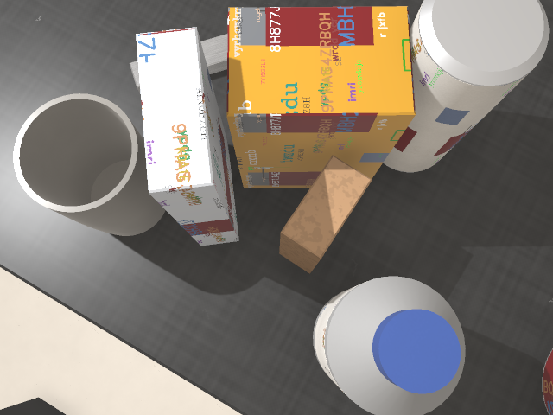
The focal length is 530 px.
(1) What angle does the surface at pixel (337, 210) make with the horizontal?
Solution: 0 degrees
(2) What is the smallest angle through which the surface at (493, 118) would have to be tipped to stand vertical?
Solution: 90 degrees
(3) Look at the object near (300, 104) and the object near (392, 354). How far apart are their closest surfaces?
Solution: 6.3cm
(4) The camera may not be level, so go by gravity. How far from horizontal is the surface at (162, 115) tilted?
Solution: 0 degrees
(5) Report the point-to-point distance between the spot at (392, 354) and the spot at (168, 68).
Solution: 13.5cm
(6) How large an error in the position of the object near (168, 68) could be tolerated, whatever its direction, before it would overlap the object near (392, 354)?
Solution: 6.5cm
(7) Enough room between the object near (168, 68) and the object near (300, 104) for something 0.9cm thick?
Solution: no
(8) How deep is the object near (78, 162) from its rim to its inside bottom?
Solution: 8.8cm
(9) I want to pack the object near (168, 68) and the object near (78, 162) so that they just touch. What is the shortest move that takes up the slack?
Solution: 1.4cm
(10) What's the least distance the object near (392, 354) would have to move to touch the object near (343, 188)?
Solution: 2.0cm
